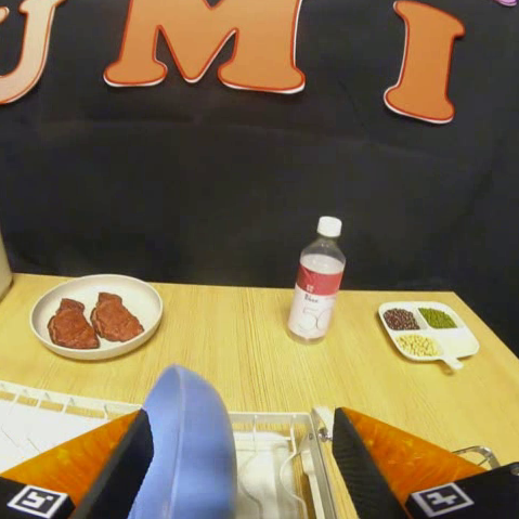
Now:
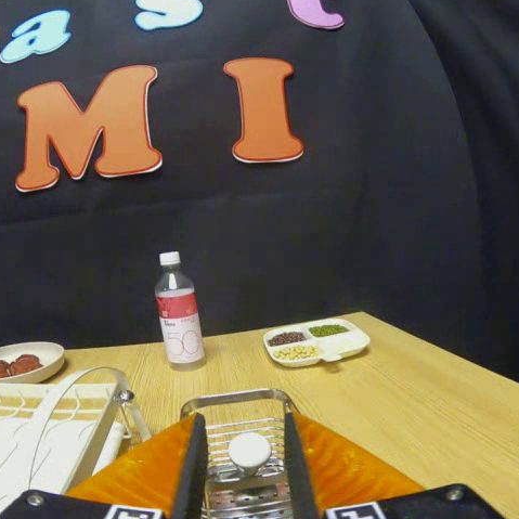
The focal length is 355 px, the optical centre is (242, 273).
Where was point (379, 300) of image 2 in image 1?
[467, 280]
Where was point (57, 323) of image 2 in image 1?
[134, 244]
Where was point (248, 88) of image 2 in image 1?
[416, 35]
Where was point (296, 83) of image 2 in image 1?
[462, 47]
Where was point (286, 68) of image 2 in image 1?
[458, 28]
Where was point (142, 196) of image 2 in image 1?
[268, 118]
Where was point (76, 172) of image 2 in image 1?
[191, 74]
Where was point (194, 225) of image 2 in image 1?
[319, 163]
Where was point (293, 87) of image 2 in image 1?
[459, 50]
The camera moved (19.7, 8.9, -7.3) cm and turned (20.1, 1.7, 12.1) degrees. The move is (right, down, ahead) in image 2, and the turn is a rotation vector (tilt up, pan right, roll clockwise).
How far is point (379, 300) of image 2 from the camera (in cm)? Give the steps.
Same point in image 1: (467, 280)
Lens distortion: too large to triangulate
Depth ≈ 76.0 cm
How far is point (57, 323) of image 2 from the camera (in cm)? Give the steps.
Same point in image 1: (134, 244)
Lens distortion: too large to triangulate
Depth ≈ 71.3 cm
